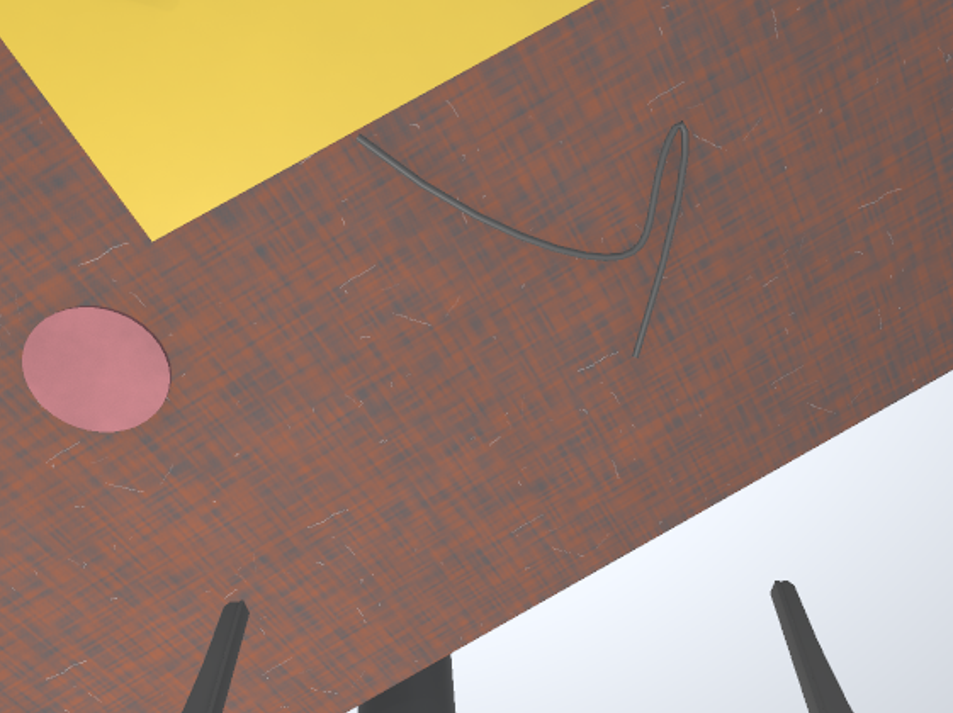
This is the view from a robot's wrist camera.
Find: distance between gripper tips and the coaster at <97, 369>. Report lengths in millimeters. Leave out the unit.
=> 432
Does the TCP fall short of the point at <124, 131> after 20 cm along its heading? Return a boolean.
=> true
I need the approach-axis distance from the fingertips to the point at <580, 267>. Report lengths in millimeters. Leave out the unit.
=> 341
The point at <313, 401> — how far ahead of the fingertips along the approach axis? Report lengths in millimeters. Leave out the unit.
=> 290
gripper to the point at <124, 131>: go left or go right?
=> left
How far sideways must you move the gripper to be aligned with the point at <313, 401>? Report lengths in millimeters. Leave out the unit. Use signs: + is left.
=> 136
